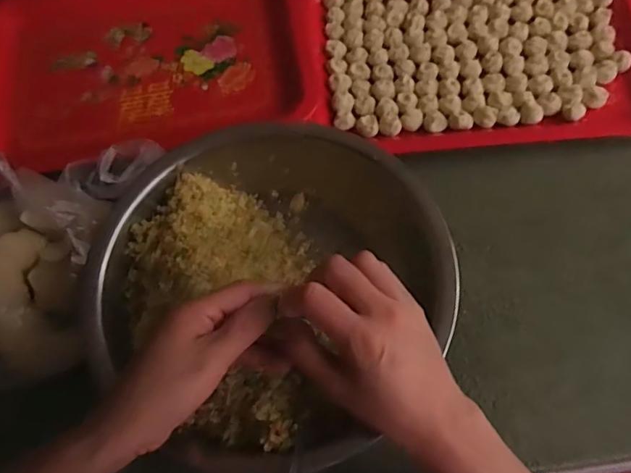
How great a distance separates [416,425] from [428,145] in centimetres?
29.9

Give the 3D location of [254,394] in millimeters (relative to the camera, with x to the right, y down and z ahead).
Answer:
(-43, 112, 361)

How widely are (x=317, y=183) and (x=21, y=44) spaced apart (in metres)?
0.408

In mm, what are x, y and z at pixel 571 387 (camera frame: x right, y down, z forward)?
(207, 123, 415)

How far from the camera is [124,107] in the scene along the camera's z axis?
22.42 inches

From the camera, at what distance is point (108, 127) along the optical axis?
1.839 feet

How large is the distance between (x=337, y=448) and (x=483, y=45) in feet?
1.446

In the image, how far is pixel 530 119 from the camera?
51.8 cm

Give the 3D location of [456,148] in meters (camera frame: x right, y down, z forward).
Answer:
(0.139, -0.087, 0.516)

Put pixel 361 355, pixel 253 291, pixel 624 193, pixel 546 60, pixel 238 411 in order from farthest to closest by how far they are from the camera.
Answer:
1. pixel 546 60
2. pixel 624 193
3. pixel 238 411
4. pixel 253 291
5. pixel 361 355

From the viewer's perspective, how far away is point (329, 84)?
21.54 inches

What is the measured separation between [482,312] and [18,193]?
15.42 inches

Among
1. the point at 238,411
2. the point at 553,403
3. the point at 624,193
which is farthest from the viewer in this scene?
the point at 624,193

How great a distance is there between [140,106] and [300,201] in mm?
221

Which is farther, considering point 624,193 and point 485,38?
point 485,38

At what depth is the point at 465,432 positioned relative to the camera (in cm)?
31.5

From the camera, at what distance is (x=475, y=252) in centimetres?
47.2

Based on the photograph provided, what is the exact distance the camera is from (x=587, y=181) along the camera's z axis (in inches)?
19.45

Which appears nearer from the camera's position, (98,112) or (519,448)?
(519,448)

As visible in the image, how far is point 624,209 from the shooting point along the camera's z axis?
48.1 centimetres

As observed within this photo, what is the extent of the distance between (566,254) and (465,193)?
4.15 inches

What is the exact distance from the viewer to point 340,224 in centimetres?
49.3
